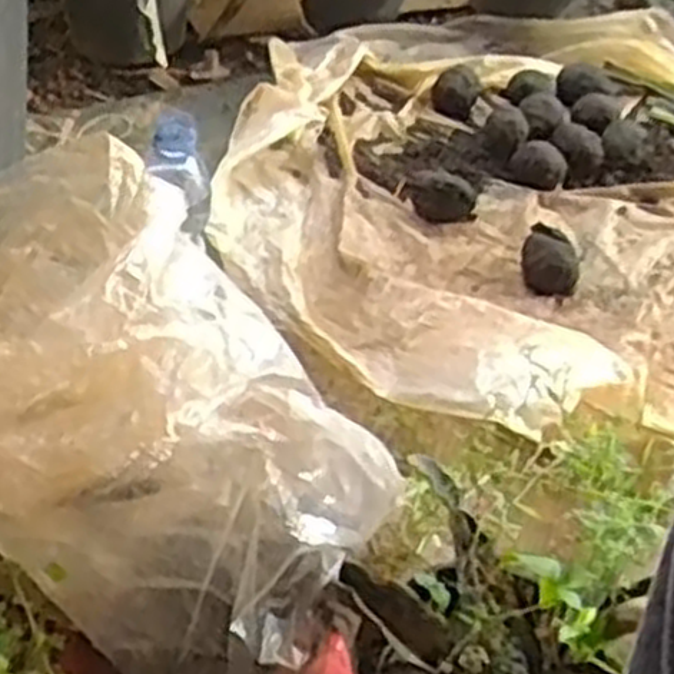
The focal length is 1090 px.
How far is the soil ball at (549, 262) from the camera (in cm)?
101.5
